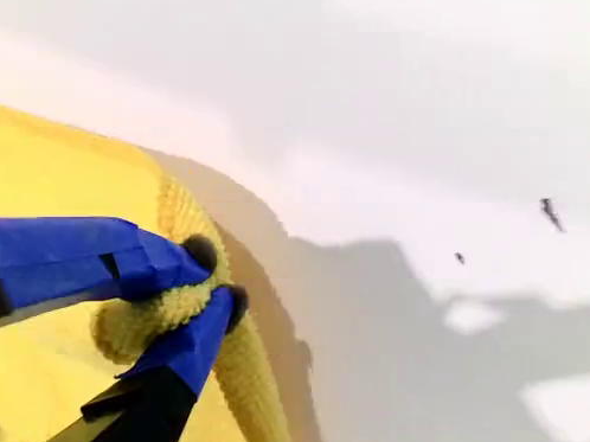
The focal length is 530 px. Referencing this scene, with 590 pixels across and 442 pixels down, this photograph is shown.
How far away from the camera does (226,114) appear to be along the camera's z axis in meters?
0.159

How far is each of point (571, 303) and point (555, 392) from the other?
0.081ft

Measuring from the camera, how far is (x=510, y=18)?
0.132m

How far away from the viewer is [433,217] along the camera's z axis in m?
0.143

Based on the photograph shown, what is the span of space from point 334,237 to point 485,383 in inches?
2.25

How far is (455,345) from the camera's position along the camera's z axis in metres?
0.149

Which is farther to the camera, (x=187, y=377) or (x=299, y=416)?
(x=299, y=416)

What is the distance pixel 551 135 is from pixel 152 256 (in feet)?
0.321

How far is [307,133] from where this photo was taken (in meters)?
0.150

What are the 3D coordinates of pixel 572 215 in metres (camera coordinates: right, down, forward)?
(0.067, -0.001, 0.134)

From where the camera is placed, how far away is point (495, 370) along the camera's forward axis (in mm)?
147

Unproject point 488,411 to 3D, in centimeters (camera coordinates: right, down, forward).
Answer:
(5.3, 5.3, 14.9)

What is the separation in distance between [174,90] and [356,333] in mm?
92

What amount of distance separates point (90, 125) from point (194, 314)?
9.0 centimetres

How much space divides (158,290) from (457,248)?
0.078 metres

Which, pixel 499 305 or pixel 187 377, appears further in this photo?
pixel 499 305

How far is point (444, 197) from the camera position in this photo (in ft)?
0.465

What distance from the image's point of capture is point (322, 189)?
0.501 ft

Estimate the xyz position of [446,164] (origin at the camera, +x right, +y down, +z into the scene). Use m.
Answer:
(0.039, -0.015, 0.141)

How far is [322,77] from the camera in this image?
0.477 feet
